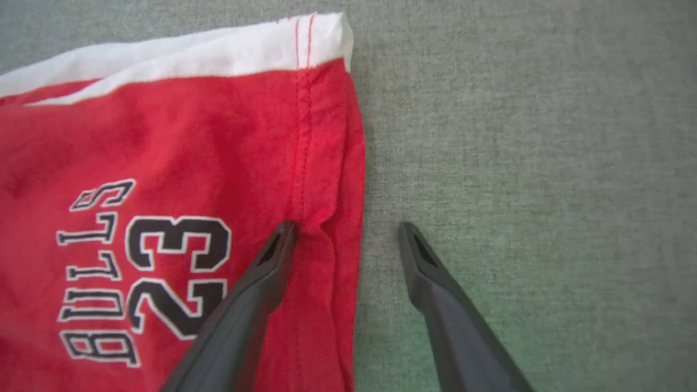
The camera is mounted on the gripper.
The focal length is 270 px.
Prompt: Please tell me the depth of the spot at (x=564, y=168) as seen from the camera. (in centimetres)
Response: Around 9.4 cm.

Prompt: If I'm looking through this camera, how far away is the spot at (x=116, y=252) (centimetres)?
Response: That's 8.1 cm.

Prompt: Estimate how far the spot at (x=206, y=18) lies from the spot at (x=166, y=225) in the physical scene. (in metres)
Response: approx 0.098 m

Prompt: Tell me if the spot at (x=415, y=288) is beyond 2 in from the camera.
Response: yes

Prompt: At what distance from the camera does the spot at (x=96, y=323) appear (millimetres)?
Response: Estimated at 80 mm.

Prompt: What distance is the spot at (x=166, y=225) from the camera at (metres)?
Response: About 0.081 m.

